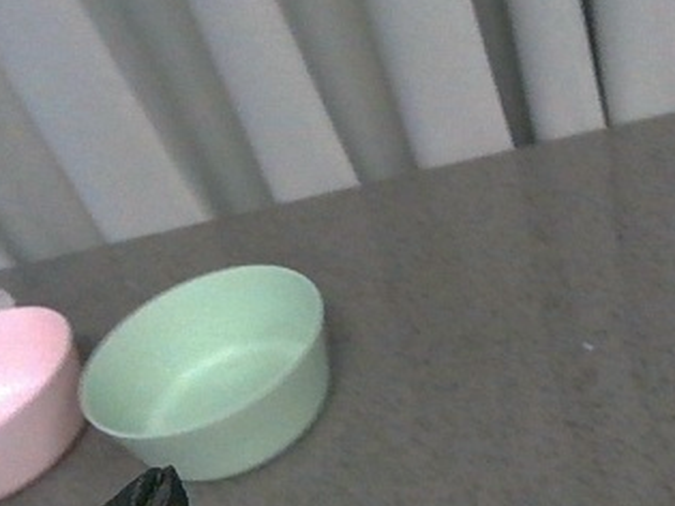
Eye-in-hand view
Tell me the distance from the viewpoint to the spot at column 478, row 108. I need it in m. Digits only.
0.578
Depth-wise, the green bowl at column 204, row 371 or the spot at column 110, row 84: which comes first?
green bowl at column 204, row 371
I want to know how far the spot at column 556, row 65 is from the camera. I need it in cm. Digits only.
55.4
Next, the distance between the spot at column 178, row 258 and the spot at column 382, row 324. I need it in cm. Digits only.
20.1
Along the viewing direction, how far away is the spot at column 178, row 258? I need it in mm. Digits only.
617
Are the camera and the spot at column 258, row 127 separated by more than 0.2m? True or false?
true
